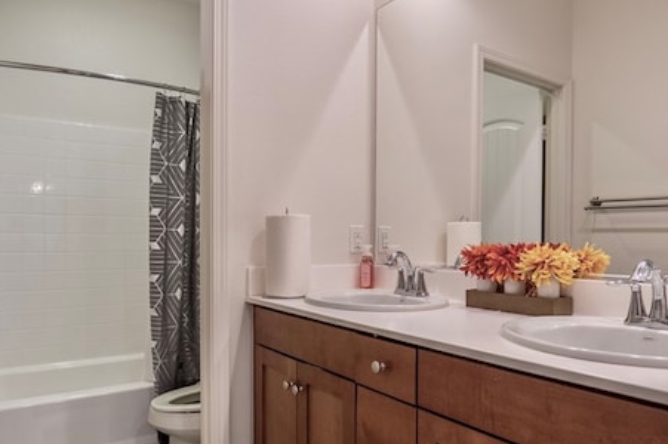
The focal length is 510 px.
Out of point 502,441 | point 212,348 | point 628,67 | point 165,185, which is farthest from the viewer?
point 165,185

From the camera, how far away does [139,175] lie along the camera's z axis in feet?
10.00

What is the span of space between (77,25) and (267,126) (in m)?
1.62

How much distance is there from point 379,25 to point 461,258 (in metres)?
1.06

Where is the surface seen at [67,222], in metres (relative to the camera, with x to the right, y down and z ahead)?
(-1.43, 0.01, 2.84)

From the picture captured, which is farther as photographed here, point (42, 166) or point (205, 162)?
point (42, 166)

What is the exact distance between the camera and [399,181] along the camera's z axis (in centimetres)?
207

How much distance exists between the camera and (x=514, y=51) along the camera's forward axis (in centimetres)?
164

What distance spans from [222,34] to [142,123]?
4.80 feet

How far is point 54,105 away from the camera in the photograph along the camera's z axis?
2.84 metres

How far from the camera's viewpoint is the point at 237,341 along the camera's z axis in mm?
1791

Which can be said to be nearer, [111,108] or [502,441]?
[502,441]

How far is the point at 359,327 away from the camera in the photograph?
4.19 feet

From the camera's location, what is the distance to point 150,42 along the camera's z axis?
3.04 m

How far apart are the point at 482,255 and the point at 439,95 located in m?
0.71

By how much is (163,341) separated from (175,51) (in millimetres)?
1698

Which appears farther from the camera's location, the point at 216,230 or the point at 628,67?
the point at 216,230

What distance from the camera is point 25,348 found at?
272cm

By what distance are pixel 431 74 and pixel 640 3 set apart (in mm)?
773

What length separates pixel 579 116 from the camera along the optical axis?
56.9 inches

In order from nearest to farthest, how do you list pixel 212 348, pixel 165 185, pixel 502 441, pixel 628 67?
1. pixel 502 441
2. pixel 628 67
3. pixel 212 348
4. pixel 165 185

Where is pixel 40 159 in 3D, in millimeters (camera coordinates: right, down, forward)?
(-1538, -325, 2800)

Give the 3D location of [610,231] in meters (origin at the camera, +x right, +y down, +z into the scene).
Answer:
(0.75, 0.03, 1.35)
